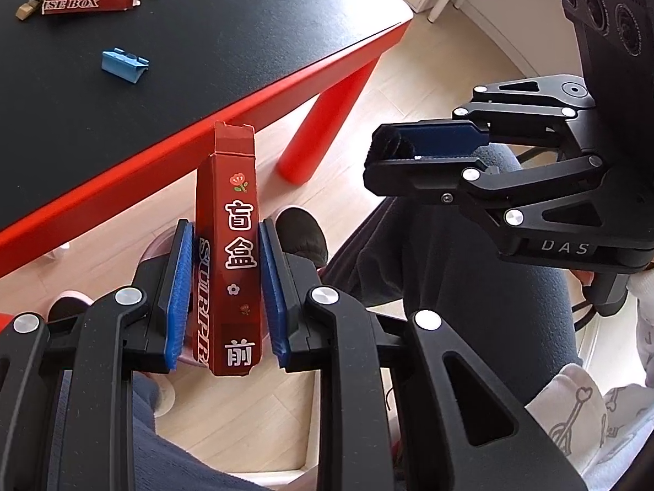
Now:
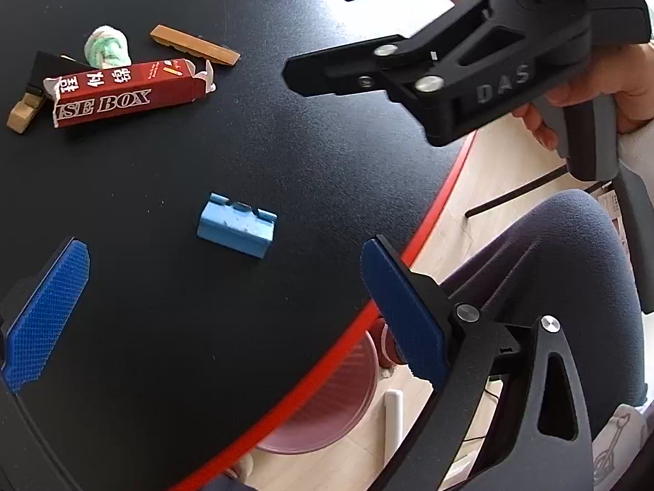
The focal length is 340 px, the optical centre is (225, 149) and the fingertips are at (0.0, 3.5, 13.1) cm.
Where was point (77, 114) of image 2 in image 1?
[56, 7]
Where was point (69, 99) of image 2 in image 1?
out of view
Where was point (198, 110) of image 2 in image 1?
[126, 15]
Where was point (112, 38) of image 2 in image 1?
out of view
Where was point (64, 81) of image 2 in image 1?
out of view
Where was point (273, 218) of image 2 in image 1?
[146, 62]
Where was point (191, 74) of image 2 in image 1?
out of view
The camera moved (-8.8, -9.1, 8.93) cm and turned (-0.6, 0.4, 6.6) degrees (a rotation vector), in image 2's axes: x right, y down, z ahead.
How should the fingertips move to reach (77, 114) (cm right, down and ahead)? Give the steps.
Match in image 1: (56, 7)
Lens distortion: too large to triangulate
Depth by eye ≈ 16.2 cm
Right of the camera ≈ -7.5 cm
Down from the camera ≈ -1.8 cm
Offset = (right, down, depth) - fingertips = (-7.5, -1.8, 16.2) - (0.0, 3.5, 13.1) = (-7.5, -5.3, 3.1) cm
Between the fingers? no
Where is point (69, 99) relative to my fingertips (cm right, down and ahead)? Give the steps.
Match in image 1: out of view, so can't triangulate
Depth by eye ≈ 15.6 cm
Right of the camera ≈ -7.8 cm
Down from the camera ≈ -2.5 cm
Offset = (right, down, depth) - fingertips = (-7.8, -2.5, 15.6) - (0.0, 3.5, 13.1) = (-7.8, -6.0, 2.5) cm
Between the fingers? no
